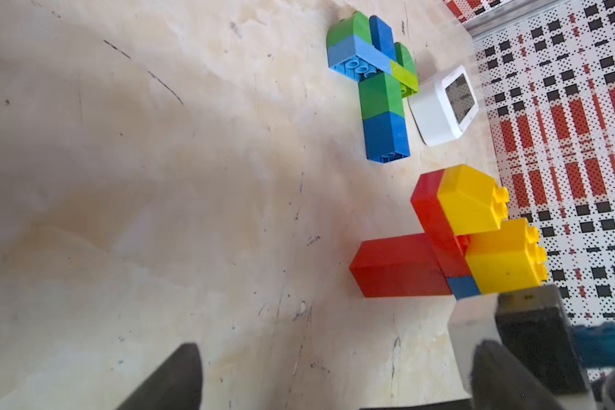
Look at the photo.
Say the depth of the square yellow brick near 471,197.
A. 0.126 meters B. 0.226 meters C. 0.071 meters D. 0.404 meters

B

Is the square yellow brick near 471,197's width under 0.031 meters?
A. No B. Yes

A

